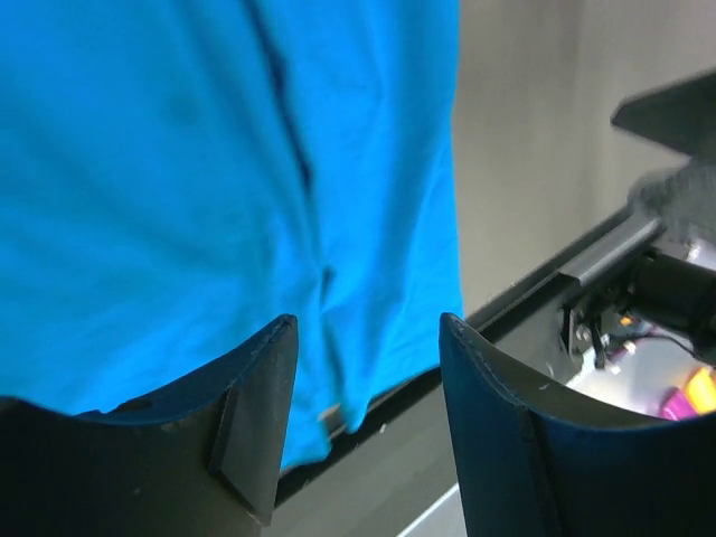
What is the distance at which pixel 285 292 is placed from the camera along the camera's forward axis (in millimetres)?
200

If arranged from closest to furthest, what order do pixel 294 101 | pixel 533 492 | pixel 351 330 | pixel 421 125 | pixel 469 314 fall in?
pixel 533 492 < pixel 294 101 < pixel 421 125 < pixel 351 330 < pixel 469 314

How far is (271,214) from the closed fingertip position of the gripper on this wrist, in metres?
0.066

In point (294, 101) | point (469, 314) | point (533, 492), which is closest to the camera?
point (533, 492)

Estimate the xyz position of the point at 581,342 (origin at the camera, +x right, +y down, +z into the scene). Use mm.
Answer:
(192, 65, 383)

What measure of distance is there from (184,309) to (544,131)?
22.7 centimetres

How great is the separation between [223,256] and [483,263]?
0.559 feet

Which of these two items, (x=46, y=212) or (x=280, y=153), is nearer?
(x=46, y=212)

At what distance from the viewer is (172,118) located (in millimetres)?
149

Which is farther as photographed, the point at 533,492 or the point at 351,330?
the point at 351,330

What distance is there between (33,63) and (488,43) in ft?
0.620

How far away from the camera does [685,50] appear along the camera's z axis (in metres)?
0.319

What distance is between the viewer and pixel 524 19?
8.75 inches

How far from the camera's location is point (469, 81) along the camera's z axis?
21.8 centimetres

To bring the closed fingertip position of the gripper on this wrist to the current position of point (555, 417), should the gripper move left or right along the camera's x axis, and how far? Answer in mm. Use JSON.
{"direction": "right", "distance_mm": 26}

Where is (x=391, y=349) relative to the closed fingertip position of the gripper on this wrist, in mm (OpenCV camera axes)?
(15, 27, 103)

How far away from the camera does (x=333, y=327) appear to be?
22.1 centimetres

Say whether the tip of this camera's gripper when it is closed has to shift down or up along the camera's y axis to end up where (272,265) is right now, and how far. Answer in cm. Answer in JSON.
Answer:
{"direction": "up", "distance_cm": 2.1}

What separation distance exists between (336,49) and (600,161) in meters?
0.231

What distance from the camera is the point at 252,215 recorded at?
177 millimetres

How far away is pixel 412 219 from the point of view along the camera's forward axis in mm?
223

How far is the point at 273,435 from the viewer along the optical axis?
11.4 centimetres

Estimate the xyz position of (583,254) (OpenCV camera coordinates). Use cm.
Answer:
(17.7, -1.2, 35.1)

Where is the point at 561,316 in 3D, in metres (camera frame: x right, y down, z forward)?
(0.162, 0.038, 0.357)

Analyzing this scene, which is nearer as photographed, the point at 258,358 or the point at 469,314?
the point at 258,358

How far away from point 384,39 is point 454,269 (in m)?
0.130

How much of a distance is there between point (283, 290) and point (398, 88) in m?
0.104
